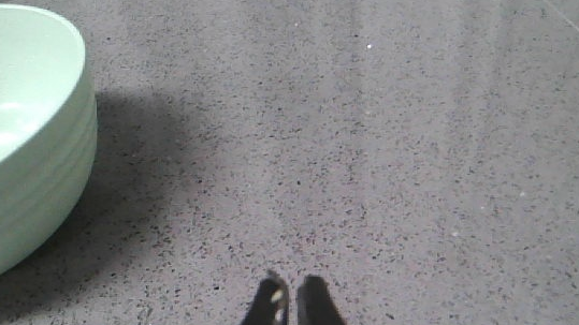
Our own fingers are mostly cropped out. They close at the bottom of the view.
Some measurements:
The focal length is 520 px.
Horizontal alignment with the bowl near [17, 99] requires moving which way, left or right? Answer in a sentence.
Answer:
From the hand's current position, the bowl is to the left.
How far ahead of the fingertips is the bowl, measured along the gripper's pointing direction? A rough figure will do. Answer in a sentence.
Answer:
Ignoring sideways offset, the bowl is ahead of the fingertips along the gripper's axis by 25 cm.
